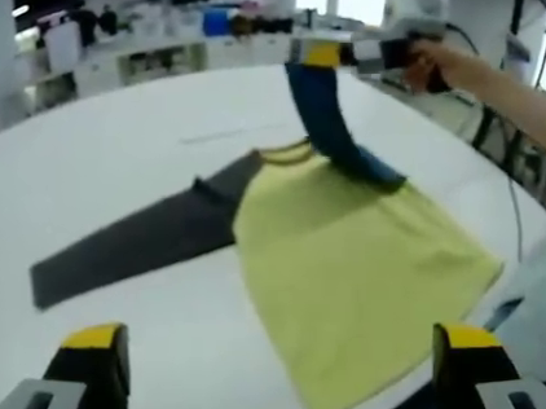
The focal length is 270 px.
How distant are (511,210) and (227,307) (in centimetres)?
60.0

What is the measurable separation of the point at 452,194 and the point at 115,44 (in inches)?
122.54

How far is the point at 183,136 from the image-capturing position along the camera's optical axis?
1.894ft

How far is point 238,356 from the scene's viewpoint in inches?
9.51

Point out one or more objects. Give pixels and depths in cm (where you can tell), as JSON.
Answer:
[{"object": "blue sleeve", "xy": [335, 135], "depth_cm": 39.5}, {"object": "white table", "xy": [9, 180]}, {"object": "shirt", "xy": [352, 264], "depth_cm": 33.1}]

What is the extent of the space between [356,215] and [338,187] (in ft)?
0.226

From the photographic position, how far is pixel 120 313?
0.263 meters

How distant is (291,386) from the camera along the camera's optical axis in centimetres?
22.0

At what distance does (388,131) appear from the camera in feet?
2.131

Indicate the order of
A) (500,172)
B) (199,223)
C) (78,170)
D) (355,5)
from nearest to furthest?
(199,223) < (78,170) < (500,172) < (355,5)

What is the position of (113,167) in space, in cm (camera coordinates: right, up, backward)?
(-32.2, 7.6, -48.4)

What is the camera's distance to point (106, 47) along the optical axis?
213.2 centimetres

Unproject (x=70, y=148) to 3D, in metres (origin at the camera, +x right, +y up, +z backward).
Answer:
(-0.516, 0.146, -0.550)

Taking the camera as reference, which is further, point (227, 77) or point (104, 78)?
point (104, 78)

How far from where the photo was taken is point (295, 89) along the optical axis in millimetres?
353

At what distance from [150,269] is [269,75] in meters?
0.892

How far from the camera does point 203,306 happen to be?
0.284 metres

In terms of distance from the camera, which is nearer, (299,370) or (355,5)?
(299,370)
